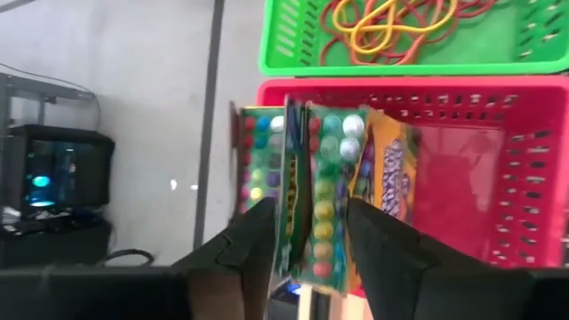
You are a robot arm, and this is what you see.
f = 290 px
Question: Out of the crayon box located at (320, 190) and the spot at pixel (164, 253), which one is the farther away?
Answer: the spot at pixel (164, 253)

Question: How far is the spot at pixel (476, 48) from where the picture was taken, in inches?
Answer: ~6.8 in

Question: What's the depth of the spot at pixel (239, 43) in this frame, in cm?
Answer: ~150.4 cm

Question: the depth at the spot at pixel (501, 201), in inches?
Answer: ~6.2 in

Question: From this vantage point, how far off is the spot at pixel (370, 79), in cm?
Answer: ~15.0 cm

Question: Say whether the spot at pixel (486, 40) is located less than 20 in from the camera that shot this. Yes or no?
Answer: yes

